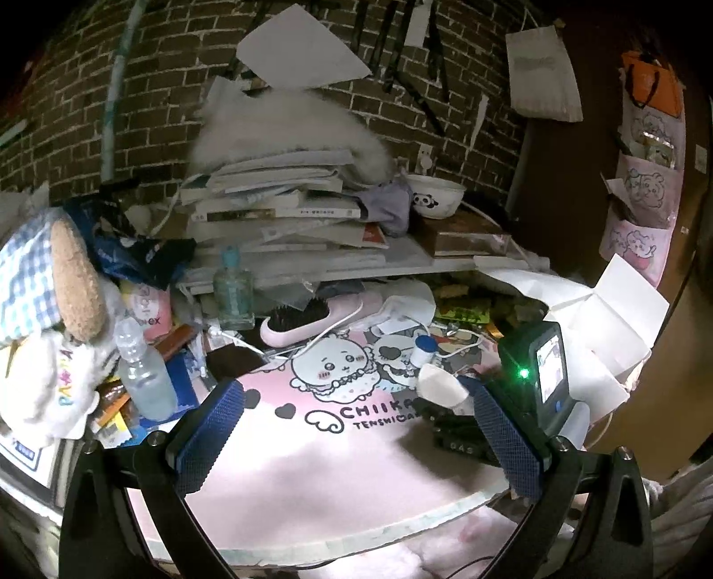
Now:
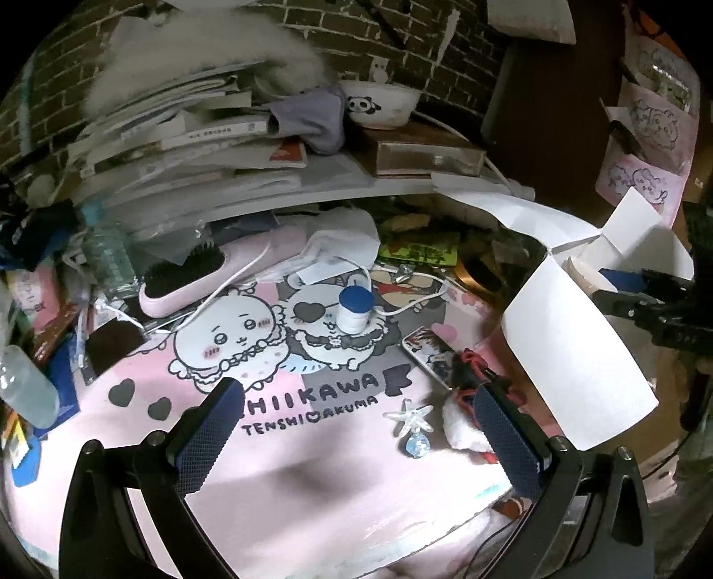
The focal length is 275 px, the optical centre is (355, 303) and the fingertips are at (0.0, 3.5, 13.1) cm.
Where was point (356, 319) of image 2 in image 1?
[426, 357]
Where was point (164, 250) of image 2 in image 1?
[280, 297]
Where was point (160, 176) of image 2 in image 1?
[278, 239]
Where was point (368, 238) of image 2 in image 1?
[427, 303]
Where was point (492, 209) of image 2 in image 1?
[514, 283]
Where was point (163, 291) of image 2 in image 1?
[285, 328]
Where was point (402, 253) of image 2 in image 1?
[450, 315]
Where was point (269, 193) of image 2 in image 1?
[363, 266]
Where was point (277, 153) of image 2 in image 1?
[366, 235]
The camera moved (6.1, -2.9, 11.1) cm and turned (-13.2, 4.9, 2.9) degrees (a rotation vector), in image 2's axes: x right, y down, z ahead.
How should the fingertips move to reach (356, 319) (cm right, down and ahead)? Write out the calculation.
Same point in image 1: (426, 357)
Lens distortion: too large to triangulate
Depth by eye ≈ 23.4 cm
Right of the camera = (x - centre x) × depth / focal length = (356 - 355) × 23.4 / 275 = 0.1 cm
Down from the camera = (y - centre y) × depth / focal length = (319 - 303) × 23.4 / 275 = 1.4 cm
From the fingertips = (right, down, depth) - fingertips = (0.1, 1.4, 23.4) - (0.0, 3.5, 13.1) = (0.1, -2.1, 10.3) cm
Between the fingers? no
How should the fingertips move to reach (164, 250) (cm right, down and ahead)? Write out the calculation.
Same point in image 1: (280, 297)
Lens distortion: too large to triangulate
Depth by eye ≈ 20.8 cm
Right of the camera ≈ -17.9 cm
Down from the camera ≈ -5.0 cm
From the fingertips = (right, down, depth) - fingertips = (-17.9, -5.0, 20.8) - (0.0, 3.5, 13.1) = (-17.9, -8.5, 7.7) cm
Between the fingers? no
